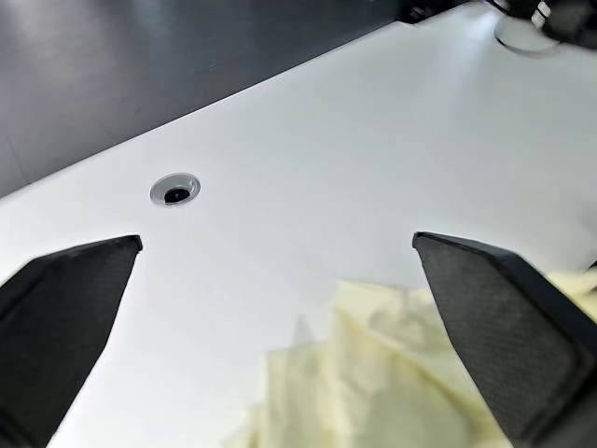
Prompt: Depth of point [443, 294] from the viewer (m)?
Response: 0.085 m.

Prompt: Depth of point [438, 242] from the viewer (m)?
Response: 0.088 m.

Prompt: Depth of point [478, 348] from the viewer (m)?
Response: 0.069 m.

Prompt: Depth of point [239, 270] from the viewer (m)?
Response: 0.303 m.

